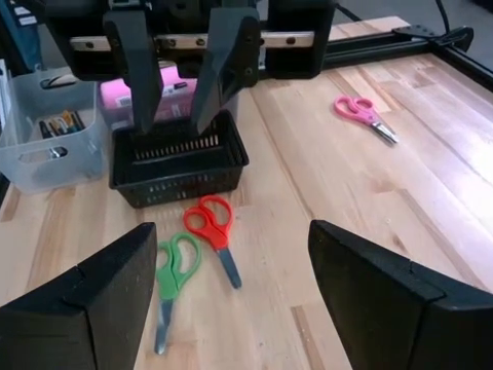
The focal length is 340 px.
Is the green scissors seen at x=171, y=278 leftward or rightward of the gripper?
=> My answer: left.
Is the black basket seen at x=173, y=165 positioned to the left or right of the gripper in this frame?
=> Easy: left.
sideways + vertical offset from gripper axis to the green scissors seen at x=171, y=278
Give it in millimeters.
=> Shift 48 mm left and 148 mm down.
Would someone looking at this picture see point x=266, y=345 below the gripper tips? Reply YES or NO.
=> YES.
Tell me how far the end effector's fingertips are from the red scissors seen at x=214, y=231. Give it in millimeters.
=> That's about 255 mm.
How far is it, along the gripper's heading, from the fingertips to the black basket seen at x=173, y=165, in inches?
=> 13.2 in ahead.
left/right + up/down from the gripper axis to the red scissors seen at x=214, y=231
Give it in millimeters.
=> It's 5 mm left and 122 mm down in the gripper's frame.
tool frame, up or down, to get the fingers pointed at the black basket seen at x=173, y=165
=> It's down in the gripper's frame.
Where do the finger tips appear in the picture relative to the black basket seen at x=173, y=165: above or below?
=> The finger tips appear below the black basket seen at x=173, y=165 in the picture.
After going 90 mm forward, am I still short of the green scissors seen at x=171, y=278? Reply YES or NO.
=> YES.
